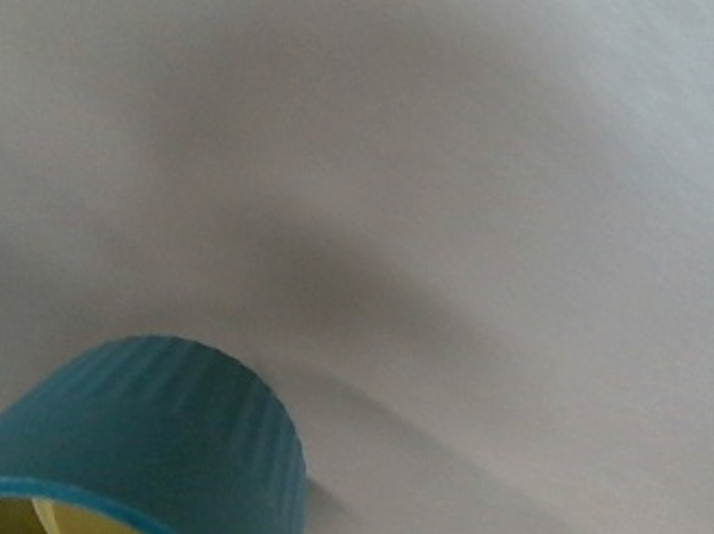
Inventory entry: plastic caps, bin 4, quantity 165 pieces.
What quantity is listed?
165 pieces

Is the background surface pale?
Yes, it's pale grey.

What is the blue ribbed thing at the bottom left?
It looks like a plastic cap or cup with a ridged side and a yellowish inside.

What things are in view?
A ribbed, hollow object and a plain pale surface.

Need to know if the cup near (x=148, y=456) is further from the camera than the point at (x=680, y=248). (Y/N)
N.

